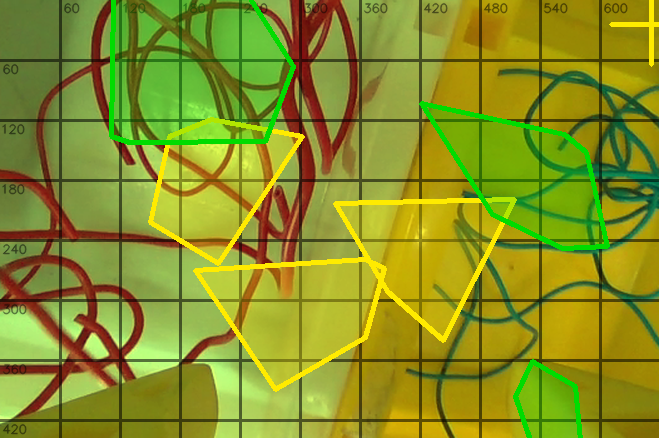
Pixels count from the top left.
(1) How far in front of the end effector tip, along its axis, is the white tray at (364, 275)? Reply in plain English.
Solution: Around 1.4 centimeters to go.
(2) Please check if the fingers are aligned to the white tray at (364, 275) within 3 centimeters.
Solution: yep
